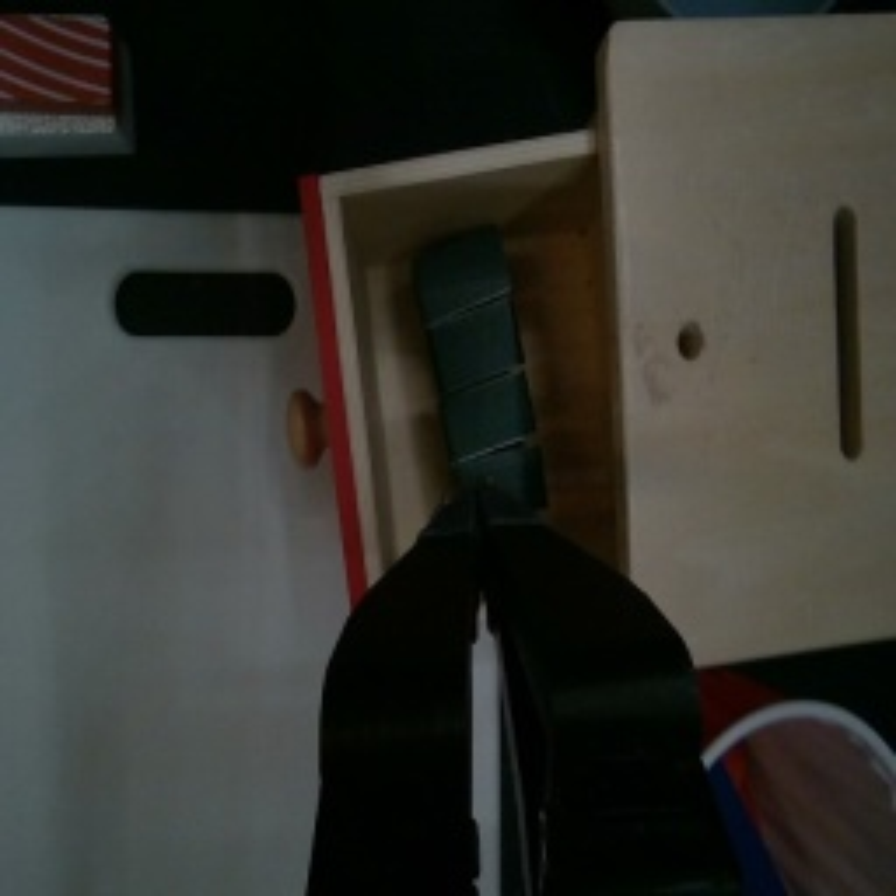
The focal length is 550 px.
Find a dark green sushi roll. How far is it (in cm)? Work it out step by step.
Position in the image: (481, 334)
Endpoints: (437, 385), (523, 368)
Span in pixels = sqrt((523 - 437)**2 + (385 - 368)**2) = 88 px
Actual span ~ 3.6 cm
Distance = focal length * actual span / span in pixels = 550 * 3.6 / 88 = 22.5 cm
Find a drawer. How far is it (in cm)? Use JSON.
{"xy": [579, 386], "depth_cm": 27.5}
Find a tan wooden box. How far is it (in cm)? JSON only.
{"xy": [750, 316], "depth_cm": 17.7}
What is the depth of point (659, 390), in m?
0.174
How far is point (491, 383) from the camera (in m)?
0.229
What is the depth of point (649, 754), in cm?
7.1
